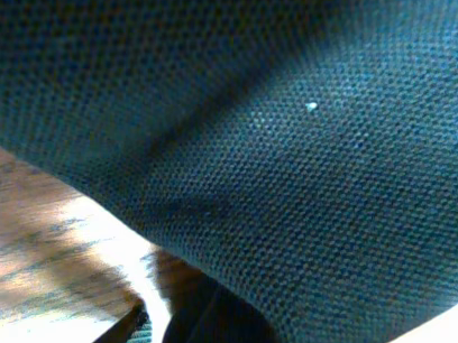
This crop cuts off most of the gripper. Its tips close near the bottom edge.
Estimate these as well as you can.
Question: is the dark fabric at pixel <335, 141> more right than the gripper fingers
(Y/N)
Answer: Y

